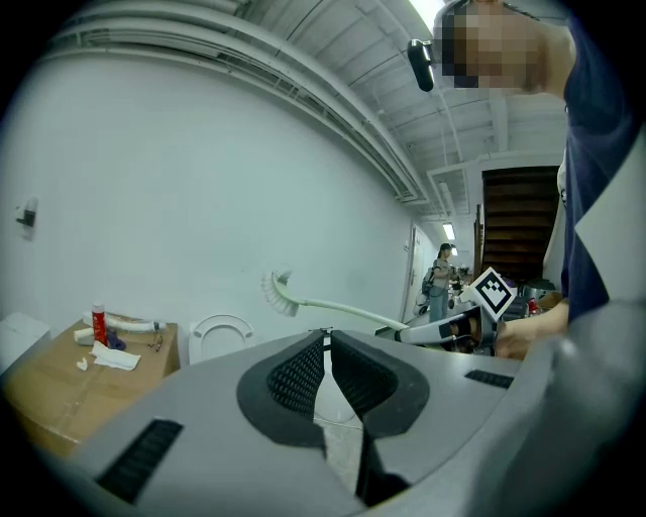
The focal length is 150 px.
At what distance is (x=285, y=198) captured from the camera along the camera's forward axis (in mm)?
1142

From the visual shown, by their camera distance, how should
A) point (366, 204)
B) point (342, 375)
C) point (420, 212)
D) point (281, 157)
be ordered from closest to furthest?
point (342, 375), point (281, 157), point (366, 204), point (420, 212)

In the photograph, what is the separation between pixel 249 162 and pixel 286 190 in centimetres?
35.0

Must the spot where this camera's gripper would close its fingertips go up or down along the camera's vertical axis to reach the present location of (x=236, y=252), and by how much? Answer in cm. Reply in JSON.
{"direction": "up", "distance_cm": 8.4}

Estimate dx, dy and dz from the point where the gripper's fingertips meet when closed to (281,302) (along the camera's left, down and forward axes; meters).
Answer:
(0.090, 0.032, 0.167)

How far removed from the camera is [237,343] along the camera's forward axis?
71.2 centimetres

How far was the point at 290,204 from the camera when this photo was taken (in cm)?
117.4

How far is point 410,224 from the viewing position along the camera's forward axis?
2.927m

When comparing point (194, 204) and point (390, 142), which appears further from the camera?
point (390, 142)

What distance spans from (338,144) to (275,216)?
1.204 meters

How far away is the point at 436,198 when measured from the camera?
238.7cm

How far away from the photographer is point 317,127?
1.322 m

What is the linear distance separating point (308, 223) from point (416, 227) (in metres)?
2.859

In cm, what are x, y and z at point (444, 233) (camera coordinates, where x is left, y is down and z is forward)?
(-342.6, -68.1, 367.2)

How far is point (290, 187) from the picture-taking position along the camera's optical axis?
1165mm

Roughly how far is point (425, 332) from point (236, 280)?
1032 mm

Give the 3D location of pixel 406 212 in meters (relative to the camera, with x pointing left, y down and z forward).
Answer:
(-1.642, -0.906, 2.785)

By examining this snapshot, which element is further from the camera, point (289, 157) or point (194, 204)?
point (289, 157)

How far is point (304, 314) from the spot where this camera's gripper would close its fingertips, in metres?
1.256

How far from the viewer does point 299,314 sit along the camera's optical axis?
123.9 cm

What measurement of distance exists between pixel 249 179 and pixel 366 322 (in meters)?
2.044

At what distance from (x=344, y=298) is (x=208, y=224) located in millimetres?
1396

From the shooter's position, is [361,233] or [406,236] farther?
[406,236]

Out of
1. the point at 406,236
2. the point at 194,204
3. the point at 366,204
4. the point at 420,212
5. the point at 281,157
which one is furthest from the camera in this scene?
the point at 420,212

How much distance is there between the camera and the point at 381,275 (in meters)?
2.113

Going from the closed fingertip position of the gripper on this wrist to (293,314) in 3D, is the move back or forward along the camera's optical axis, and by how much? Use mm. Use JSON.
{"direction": "forward", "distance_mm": 166}

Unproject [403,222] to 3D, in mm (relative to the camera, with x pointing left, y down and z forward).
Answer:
(-1495, -664, 2671)
